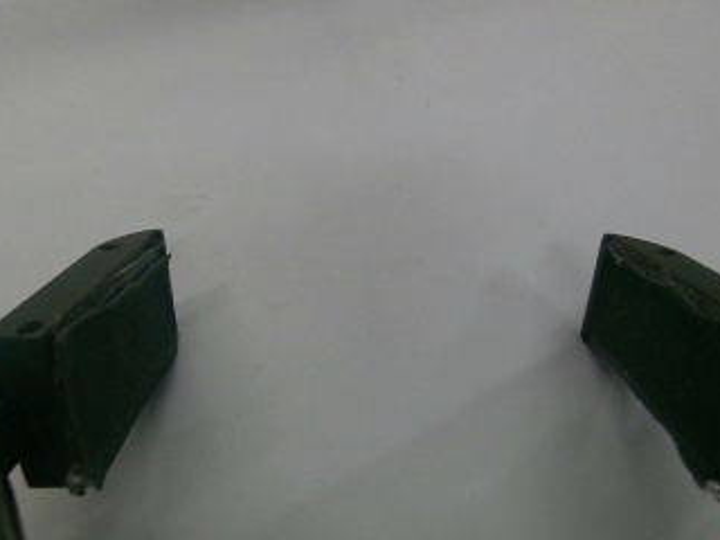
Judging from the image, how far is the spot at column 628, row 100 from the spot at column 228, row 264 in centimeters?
Around 12.6 centimeters.
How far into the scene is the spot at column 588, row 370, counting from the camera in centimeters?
Roughly 10.0 centimeters from the viewpoint.
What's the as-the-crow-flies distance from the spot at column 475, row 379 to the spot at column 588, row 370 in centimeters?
It's about 2.2 centimeters.
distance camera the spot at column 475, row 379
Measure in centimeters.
Its depth is about 10.3 centimeters.
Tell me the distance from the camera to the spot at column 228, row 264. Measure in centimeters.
Maybe 11.4 centimeters.
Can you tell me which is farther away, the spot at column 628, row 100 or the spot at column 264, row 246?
That would be the spot at column 628, row 100.
